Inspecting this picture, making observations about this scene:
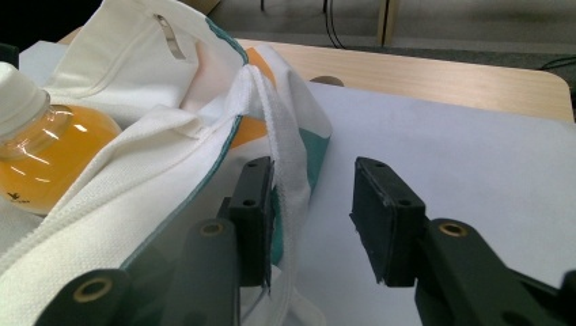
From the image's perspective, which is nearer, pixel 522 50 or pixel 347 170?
pixel 347 170

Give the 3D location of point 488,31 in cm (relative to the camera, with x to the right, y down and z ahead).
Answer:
(96.4, -62.8, 140.6)

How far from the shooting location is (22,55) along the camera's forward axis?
1.635ft

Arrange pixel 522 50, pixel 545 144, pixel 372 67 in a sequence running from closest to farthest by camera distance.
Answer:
pixel 545 144, pixel 372 67, pixel 522 50

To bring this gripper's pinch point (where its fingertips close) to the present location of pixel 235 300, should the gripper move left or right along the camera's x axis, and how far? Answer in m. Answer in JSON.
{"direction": "left", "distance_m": 0.018}

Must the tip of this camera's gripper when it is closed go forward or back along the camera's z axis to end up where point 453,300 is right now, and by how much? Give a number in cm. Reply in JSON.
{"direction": "back", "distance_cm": 5.9}

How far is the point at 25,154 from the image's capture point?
0.128m

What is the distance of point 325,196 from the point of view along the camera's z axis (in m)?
0.252

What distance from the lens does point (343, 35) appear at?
1530 millimetres

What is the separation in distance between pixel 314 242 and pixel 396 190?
0.160 m

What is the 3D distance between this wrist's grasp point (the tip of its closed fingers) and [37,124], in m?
0.121

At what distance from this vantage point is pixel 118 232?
8.1cm

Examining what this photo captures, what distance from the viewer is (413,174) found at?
25.2 centimetres

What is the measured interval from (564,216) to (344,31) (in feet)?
4.970

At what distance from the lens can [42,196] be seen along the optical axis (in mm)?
133

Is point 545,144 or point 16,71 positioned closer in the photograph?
point 16,71

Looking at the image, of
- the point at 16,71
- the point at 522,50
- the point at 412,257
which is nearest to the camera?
the point at 412,257

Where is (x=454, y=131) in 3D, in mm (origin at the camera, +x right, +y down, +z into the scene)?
(155, -29, 273)

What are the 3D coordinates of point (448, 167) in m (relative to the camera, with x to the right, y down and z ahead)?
(0.138, 0.004, 0.251)

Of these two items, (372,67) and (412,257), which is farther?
(372,67)

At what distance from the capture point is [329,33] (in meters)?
1.539

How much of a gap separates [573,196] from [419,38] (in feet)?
4.791

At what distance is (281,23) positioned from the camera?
5.419 feet

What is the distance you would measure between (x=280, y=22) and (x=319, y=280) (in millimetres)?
1700

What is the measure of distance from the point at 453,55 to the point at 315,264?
147.3cm

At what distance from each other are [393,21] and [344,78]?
128.2cm

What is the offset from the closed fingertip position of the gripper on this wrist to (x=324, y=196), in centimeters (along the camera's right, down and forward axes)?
(2.2, 2.2, 14.0)
